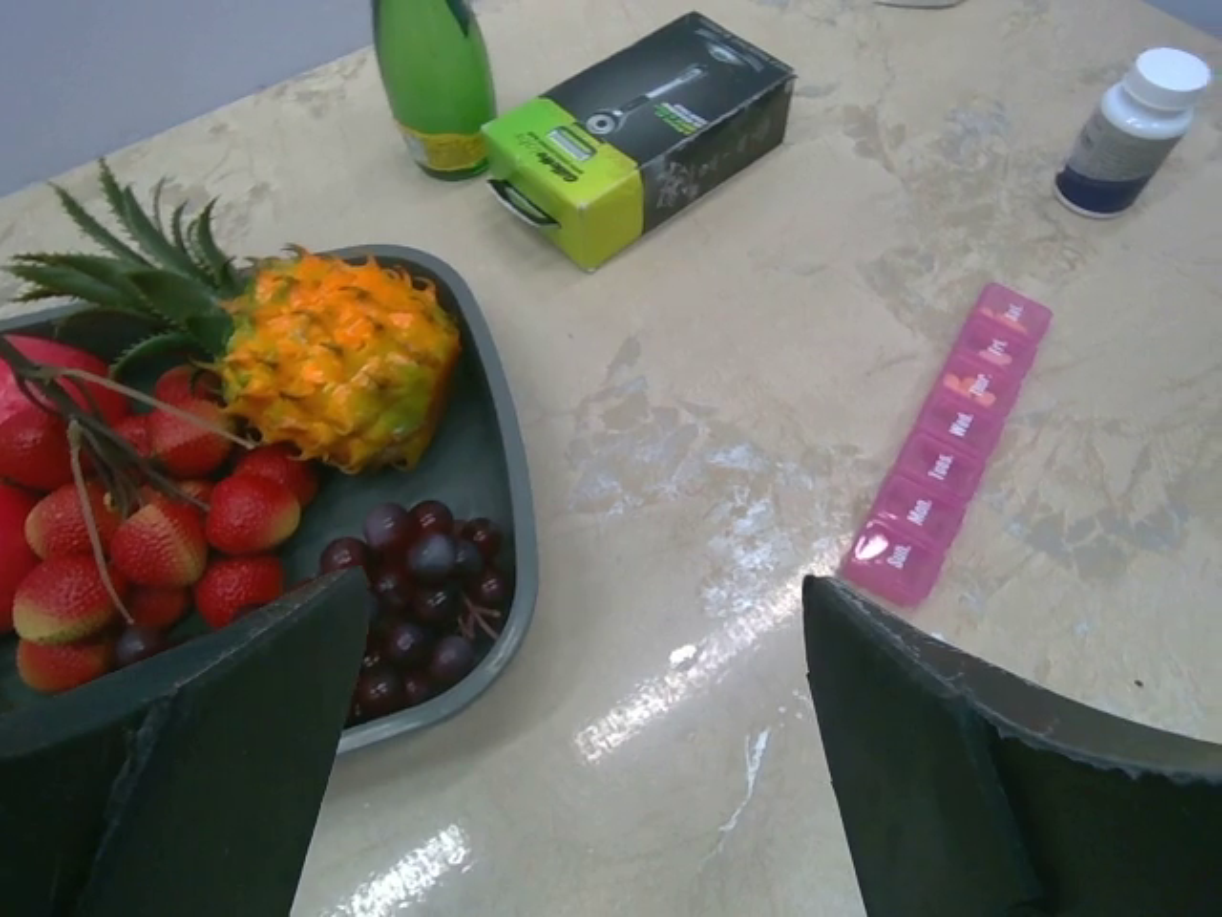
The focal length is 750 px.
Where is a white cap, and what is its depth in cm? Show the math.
Position in the image: (1169, 81)
Edges: (1153, 108), (1181, 52)
Apparent span = sqrt((1181 - 1153)^2 + (108 - 52)^2) = 63 px
Physical span ≈ 3.6 cm
Distance = focal length * physical span / apparent span = 750 * 3.6 / 63 = 42.9 cm
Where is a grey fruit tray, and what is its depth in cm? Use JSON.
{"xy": [472, 469], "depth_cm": 39.0}
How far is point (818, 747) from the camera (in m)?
0.326
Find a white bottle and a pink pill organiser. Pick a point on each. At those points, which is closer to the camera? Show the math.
White bottle: at (1142, 115), depth ≈ 41.8 cm
Pink pill organiser: at (905, 535), depth ≈ 34.9 cm
Depths: 34.9 < 41.8
Closer: pink pill organiser
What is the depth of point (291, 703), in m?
0.112
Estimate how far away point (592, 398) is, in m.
0.417
